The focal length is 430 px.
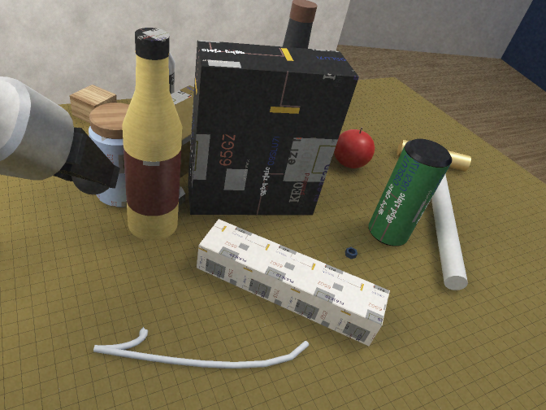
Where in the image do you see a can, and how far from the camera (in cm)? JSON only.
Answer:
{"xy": [409, 190], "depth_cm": 50.4}

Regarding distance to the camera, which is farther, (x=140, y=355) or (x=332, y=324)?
(x=332, y=324)

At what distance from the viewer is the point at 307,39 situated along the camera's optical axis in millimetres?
526

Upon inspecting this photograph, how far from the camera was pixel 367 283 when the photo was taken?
1.491 feet

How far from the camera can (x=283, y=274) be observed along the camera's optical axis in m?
0.44

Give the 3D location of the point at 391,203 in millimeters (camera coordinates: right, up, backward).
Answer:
(141, 1, -527)

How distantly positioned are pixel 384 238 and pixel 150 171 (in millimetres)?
305

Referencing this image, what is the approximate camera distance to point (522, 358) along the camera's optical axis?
471mm

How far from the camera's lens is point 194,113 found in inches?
19.04

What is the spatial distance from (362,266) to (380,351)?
0.11 m

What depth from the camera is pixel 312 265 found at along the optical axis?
0.46 metres

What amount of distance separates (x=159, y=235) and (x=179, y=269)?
5.1cm

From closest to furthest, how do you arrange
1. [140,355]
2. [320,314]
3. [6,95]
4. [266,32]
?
[6,95] < [140,355] < [320,314] < [266,32]

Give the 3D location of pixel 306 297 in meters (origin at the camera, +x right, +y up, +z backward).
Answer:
(0.034, -0.093, -0.435)

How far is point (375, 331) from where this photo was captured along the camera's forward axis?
0.43 metres

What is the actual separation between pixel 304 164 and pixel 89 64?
62.3cm

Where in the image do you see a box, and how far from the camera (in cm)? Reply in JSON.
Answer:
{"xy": [294, 281], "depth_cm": 43.7}

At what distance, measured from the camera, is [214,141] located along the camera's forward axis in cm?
47.0

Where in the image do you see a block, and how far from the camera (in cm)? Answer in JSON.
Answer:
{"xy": [89, 101], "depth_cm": 63.2}

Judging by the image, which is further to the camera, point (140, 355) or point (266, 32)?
point (266, 32)
